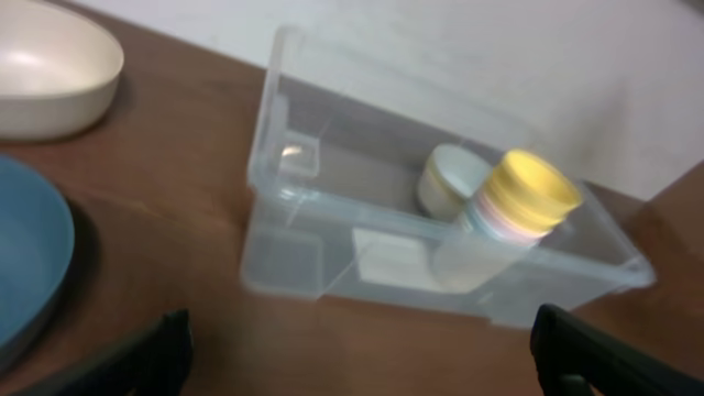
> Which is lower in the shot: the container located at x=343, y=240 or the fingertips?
the fingertips
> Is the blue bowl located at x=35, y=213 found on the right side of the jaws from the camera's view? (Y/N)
N
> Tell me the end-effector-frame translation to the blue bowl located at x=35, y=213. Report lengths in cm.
22 to the left, 4 down and 14 forward
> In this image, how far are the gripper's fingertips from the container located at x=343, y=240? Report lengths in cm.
16
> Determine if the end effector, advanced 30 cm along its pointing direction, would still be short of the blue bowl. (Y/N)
N
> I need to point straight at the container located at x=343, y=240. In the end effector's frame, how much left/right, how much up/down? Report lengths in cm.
1 to the left and 7 down
